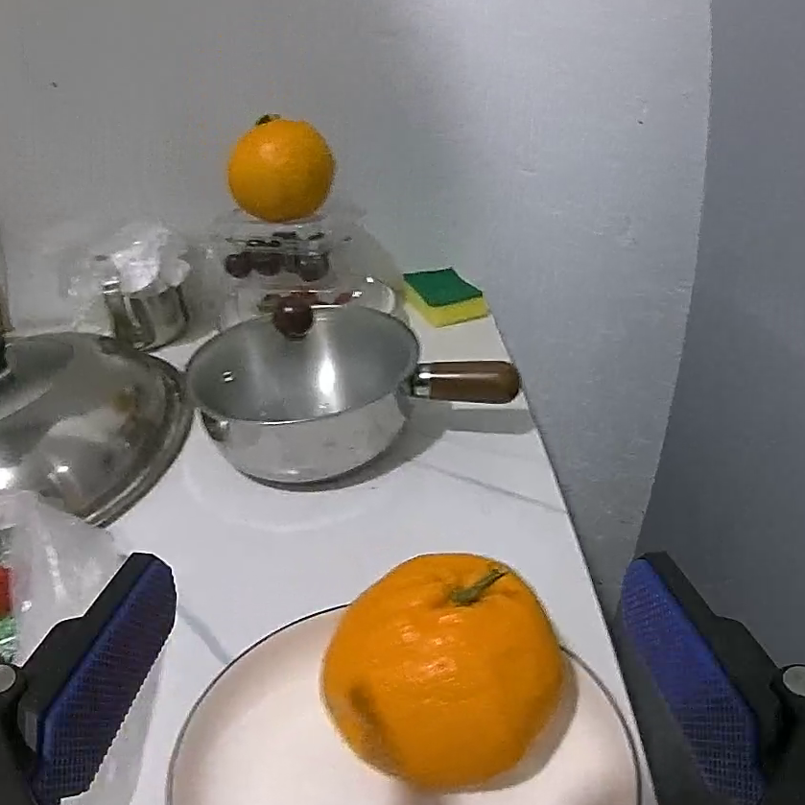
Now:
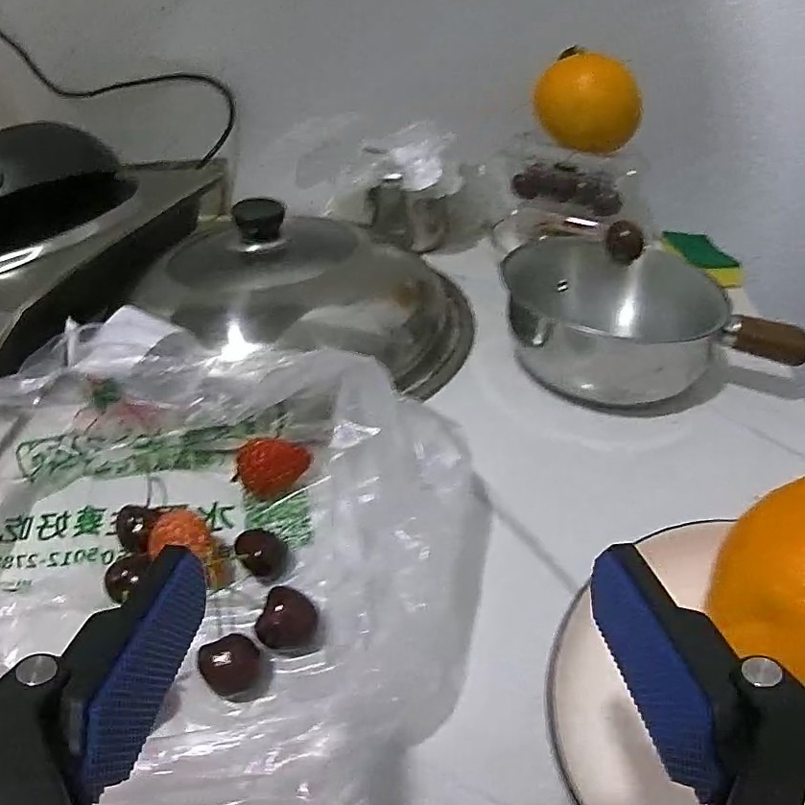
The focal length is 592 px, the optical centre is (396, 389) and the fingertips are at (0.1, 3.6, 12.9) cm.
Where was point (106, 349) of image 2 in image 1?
out of view
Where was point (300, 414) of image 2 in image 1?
[11, 542]
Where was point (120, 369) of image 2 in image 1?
out of view
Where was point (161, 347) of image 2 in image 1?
out of view
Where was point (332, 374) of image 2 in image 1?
[14, 510]
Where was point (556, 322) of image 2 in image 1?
[223, 417]
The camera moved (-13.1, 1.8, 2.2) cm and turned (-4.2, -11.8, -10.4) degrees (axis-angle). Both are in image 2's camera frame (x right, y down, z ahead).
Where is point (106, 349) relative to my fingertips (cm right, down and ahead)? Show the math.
In image 1: out of view, so can't triangulate
Depth ≈ 32.0 cm
Right of the camera ≈ -17.2 cm
Down from the camera ≈ -2.3 cm
From the fingertips = (right, down, depth) - fingertips = (-17.2, -2.3, 32.0) - (0.1, 3.6, 12.9) = (-17.3, -5.9, 19.1) cm
Between the fingers? no
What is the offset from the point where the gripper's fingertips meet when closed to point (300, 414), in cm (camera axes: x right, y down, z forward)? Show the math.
In image 1: (11, 542)
Lens distortion: too large to triangulate
Depth ≈ 31.9 cm
Right of the camera = (x - centre x) × depth / focal length = (300 - 396) × 31.9 / 592 = -5.2 cm
Down from the camera = (y - centre y) × depth / focal length = (414 - 389) × 31.9 / 592 = 1.3 cm
From the fingertips = (right, down, depth) - fingertips = (-5.2, 1.3, 31.9) - (0.1, 3.6, 12.9) = (-5.3, -2.3, 19.0) cm
Between the fingers? no
